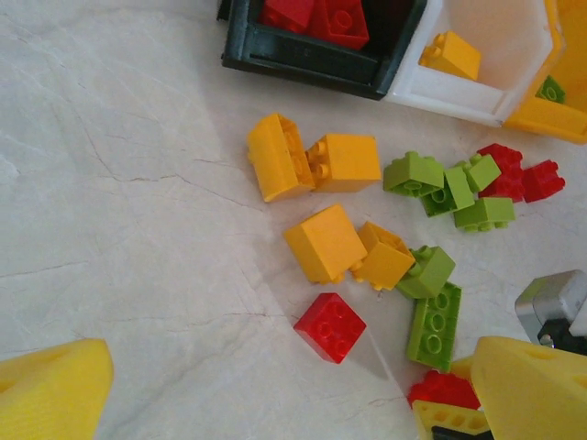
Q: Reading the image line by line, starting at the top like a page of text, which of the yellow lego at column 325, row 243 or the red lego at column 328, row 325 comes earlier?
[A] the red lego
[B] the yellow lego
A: B
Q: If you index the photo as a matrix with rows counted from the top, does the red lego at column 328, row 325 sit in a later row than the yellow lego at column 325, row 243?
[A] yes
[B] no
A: A
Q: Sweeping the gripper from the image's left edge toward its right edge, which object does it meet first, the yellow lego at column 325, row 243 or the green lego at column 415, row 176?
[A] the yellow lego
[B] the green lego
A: A
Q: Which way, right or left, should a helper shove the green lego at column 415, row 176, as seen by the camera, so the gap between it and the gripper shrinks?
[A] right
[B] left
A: B
